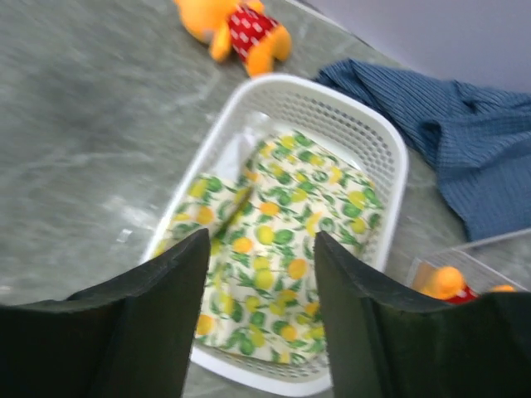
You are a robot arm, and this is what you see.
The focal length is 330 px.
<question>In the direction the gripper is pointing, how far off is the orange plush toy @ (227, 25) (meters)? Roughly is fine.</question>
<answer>0.43 m.</answer>
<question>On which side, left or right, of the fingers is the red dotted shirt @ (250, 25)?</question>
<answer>Left.</answer>
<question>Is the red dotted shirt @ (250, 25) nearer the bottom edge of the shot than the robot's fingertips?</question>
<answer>No.</answer>
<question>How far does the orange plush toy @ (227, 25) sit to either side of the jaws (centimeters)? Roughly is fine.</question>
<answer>6 cm left.</answer>
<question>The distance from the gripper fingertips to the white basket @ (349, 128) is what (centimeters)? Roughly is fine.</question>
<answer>35 cm.</answer>
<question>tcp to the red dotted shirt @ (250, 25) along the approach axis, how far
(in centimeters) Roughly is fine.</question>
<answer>42 cm.</answer>
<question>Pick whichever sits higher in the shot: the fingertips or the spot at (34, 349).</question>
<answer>The fingertips.</answer>
